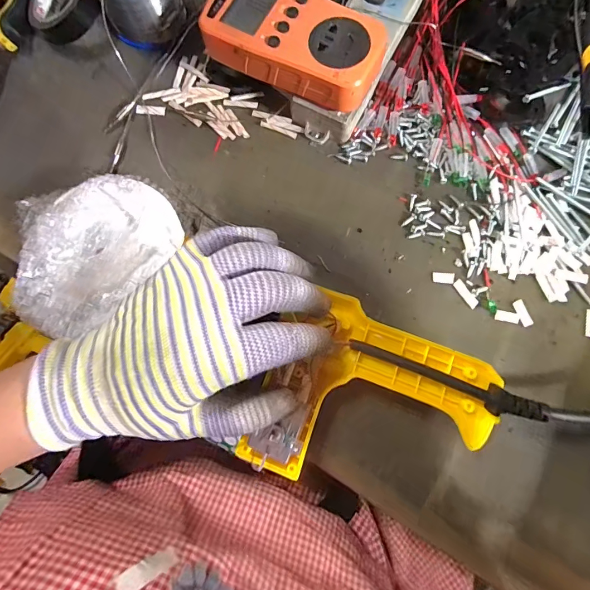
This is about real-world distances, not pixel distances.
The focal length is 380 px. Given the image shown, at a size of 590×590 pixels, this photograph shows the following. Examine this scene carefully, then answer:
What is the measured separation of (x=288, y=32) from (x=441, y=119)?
0.141 meters

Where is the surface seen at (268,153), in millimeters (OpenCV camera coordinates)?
(-22, -121, 305)

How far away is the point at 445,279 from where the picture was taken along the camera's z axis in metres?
0.289

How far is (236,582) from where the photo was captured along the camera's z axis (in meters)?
0.219

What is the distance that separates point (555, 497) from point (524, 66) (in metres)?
0.335

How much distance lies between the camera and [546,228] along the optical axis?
0.957ft

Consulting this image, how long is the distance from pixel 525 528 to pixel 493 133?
0.290 metres

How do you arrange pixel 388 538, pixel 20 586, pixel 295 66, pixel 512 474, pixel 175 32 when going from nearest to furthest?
pixel 20 586 < pixel 295 66 < pixel 512 474 < pixel 175 32 < pixel 388 538

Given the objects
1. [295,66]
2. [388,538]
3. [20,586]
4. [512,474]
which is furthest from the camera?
[388,538]

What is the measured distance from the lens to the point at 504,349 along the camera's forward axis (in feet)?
0.929

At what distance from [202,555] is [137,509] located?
49mm

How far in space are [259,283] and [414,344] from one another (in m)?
0.123

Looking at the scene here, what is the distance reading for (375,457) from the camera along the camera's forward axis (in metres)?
0.278

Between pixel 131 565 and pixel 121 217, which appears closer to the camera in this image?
pixel 131 565

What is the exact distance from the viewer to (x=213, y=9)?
24.7 cm

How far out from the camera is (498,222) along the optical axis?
0.291 m

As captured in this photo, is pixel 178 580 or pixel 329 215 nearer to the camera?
pixel 178 580

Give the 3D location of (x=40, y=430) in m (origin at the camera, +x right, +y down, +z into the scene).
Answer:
(-0.133, 0.069, 0.212)

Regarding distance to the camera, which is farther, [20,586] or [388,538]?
[388,538]

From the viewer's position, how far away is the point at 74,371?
0.212m

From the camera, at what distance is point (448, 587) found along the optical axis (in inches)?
13.42

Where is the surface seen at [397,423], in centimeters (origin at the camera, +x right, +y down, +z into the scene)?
(7.3, 8.8, 27.7)

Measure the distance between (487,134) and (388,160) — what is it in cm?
8.3
